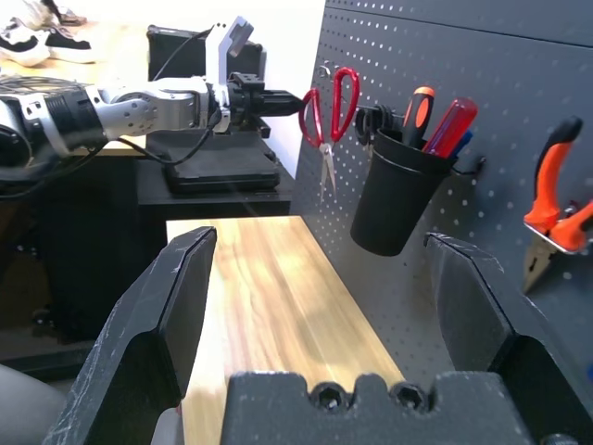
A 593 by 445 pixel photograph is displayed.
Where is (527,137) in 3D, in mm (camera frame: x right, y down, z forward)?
(206, -74, 314)

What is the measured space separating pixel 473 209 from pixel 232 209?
777 millimetres

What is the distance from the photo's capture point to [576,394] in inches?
2.51

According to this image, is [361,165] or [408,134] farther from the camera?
[361,165]

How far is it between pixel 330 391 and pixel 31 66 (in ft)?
4.773

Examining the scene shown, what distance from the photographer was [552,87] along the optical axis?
293mm

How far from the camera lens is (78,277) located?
993 mm

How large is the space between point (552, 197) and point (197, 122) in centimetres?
35.3

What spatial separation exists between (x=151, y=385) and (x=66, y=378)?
3.818 feet

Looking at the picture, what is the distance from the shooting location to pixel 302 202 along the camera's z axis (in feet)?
2.703

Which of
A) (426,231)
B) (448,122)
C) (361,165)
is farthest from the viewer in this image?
(361,165)

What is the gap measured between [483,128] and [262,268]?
41.5 cm

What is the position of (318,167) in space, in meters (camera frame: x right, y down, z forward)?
(0.058, -0.111, 0.734)

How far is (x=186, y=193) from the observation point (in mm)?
1037

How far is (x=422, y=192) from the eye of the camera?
0.340 m

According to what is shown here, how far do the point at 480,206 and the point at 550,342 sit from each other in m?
0.326

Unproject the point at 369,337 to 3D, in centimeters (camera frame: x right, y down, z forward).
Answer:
(11.9, 17.1, 54.5)

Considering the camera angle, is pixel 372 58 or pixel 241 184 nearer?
pixel 372 58

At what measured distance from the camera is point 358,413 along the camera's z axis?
2.19 inches

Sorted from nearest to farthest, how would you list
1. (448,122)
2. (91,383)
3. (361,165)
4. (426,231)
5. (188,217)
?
(91,383) → (448,122) → (426,231) → (361,165) → (188,217)

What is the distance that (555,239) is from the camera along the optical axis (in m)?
0.265

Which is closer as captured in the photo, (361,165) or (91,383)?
(91,383)

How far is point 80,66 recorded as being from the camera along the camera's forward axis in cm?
125.0
